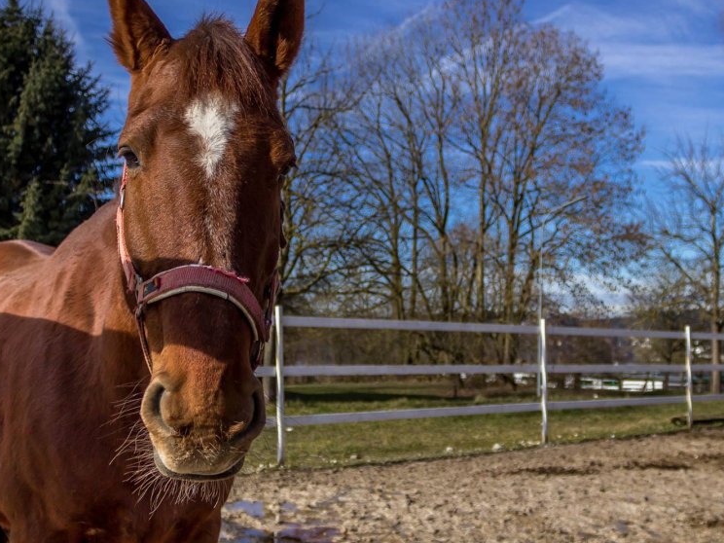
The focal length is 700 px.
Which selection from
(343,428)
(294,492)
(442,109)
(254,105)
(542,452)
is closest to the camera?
(254,105)

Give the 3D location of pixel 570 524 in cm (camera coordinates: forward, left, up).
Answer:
(487, -143, -173)

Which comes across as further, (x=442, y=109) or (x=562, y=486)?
(x=442, y=109)

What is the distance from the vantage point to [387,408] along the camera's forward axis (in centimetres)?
1263

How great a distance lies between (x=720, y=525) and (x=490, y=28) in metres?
14.7

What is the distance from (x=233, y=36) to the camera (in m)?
1.64

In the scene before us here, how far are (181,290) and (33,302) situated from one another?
1052 millimetres

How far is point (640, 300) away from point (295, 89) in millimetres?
12138

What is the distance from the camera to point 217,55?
157cm

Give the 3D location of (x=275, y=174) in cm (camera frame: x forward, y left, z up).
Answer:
(153, 19, 21)

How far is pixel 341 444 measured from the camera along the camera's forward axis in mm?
8577

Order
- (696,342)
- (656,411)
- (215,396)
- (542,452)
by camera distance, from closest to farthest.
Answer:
(215,396), (542,452), (656,411), (696,342)

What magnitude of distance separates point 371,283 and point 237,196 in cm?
1483

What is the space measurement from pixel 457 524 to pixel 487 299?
42.4 feet

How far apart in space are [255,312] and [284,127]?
1.55 ft

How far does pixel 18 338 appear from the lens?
198 cm

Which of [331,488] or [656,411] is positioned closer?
[331,488]

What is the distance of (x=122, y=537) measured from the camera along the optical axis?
1.70m

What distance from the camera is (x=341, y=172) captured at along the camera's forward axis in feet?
48.3

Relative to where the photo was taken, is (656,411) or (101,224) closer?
(101,224)

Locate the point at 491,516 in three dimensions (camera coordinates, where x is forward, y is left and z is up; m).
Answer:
(5.01, -0.92, -1.74)

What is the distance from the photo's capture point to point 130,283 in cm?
151

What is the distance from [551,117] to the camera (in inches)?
688
